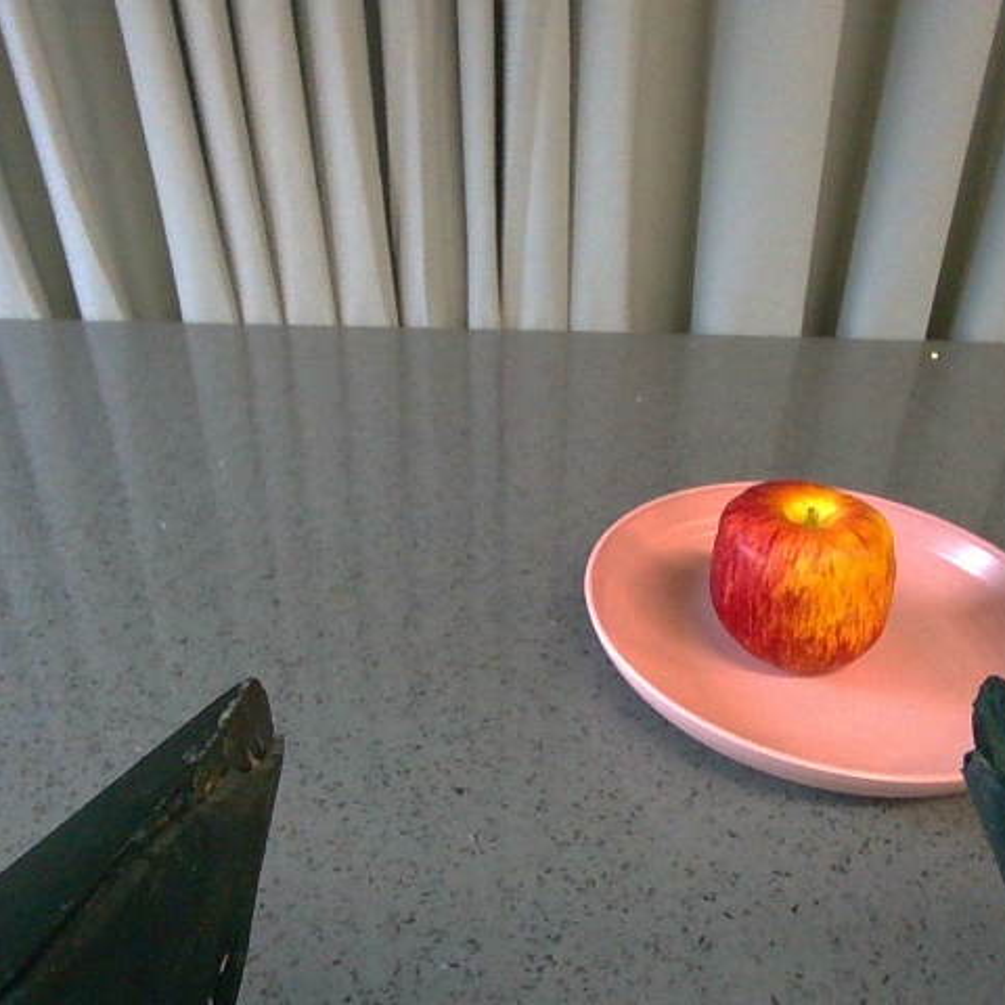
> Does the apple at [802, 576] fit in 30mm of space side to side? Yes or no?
no
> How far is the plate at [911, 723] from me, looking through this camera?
approx. 309mm
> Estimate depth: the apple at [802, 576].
approx. 296mm
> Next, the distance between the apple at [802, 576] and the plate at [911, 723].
approx. 73mm
